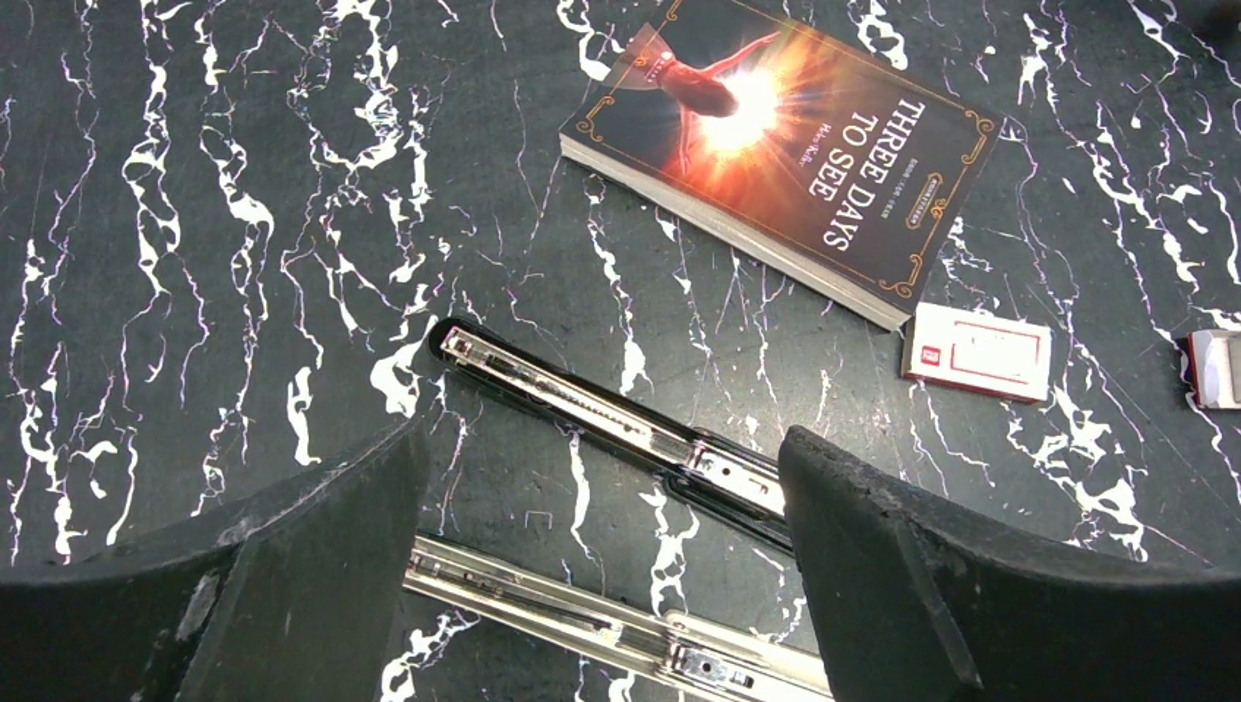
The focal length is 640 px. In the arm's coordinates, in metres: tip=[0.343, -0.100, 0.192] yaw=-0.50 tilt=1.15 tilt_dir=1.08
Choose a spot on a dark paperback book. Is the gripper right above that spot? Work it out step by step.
Dark paperback book: pixel (747, 120)
Spot straight below the gripper: (610, 485)
Offset right in the image: about 0.077 m
Offset up in the image: about 0.201 m
Image right, in the arm's axes = (cos(yaw), sin(yaw)) = (cos(-0.50), sin(-0.50)) = (0.878, -0.479)
Image up, in the arm's axes = (-sin(yaw), cos(yaw)) = (0.479, 0.878)
Move = offset right * image right + offset up * image up = 0.077 * (0.878, -0.479) + 0.201 * (0.479, 0.878) = (0.164, 0.140) m
New position = tip + move = (0.343, -0.100) + (0.164, 0.140) = (0.507, 0.040) m
Length of the move = sqrt(0.164^2 + 0.140^2) = 0.216 m
Lined up (within 0.02 m)? 0.216 >= 0.02, so no
